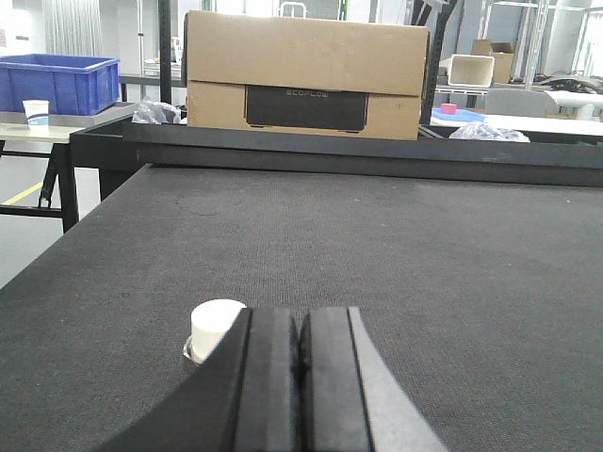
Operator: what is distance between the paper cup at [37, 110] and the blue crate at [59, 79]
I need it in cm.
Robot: 10.7 cm
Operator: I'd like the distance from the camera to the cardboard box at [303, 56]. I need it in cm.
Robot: 85.1 cm
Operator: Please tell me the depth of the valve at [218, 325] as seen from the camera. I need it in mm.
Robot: 309 mm
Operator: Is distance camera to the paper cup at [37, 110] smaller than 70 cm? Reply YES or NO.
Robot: NO
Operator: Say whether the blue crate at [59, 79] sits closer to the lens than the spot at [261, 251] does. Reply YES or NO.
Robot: NO
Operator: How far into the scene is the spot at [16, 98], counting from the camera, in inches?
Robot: 50.0 in
